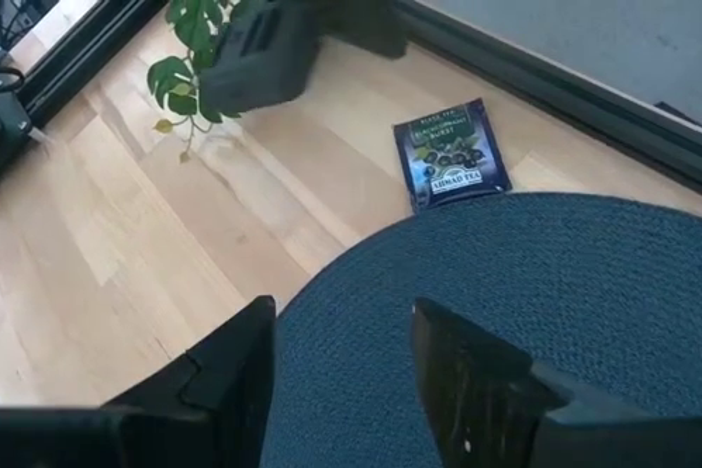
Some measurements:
How far away from the viewer does the dark packet sit? Answer: 311 mm
teleop here, will the dark packet fit between the pads at 39 mm open? (Y/N) Answer: N
